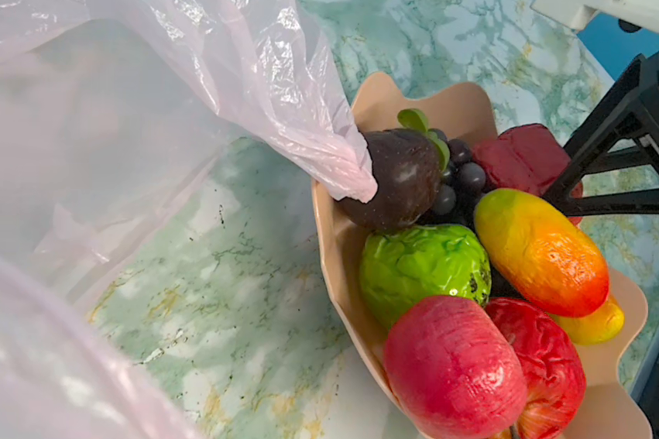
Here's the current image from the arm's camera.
Operator: Let's figure out how wide the mango @ (x=546, y=258) is. Give it in cm.
Robot: 4.4 centimetres
Operator: i need the depth for the mango @ (x=546, y=258)
Give it in cm.
Robot: 27.9 centimetres
